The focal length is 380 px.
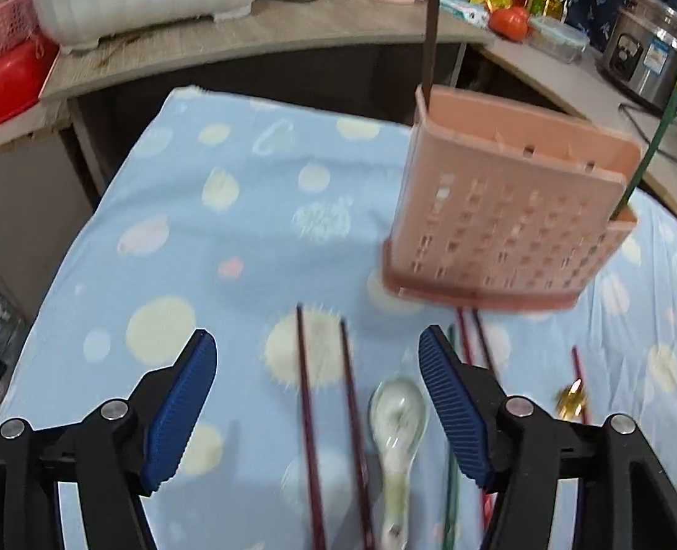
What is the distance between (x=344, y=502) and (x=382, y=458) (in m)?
0.037

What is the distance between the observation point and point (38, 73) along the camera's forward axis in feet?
1.469

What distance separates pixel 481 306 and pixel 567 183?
133 mm

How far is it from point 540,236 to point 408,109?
2.596ft

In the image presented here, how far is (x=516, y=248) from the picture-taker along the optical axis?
0.244m

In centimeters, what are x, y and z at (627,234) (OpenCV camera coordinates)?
(21.9, -2.3, 22.6)

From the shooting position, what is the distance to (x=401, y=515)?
184mm

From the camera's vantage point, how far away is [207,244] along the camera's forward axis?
0.305m

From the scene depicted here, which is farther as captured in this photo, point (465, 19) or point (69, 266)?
point (465, 19)

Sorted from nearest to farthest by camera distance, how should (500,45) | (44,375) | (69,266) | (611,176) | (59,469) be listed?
(59,469) → (611,176) → (44,375) → (69,266) → (500,45)

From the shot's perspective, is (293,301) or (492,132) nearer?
(492,132)

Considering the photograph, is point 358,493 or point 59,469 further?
point 358,493

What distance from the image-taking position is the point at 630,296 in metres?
0.313

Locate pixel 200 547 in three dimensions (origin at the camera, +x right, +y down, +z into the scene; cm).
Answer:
(-7.8, 16.8, 17.6)

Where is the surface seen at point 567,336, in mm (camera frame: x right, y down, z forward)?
(199, 58, 288)

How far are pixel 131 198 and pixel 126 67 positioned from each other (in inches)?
9.06

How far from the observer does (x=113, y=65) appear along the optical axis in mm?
396

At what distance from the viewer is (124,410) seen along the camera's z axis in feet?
0.234

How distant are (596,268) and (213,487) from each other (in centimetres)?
32.2

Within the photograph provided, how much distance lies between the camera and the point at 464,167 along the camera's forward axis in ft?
0.650

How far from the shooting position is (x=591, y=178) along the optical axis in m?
0.184

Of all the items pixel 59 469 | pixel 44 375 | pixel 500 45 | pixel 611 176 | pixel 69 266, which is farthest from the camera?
pixel 500 45

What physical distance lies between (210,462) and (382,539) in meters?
0.113
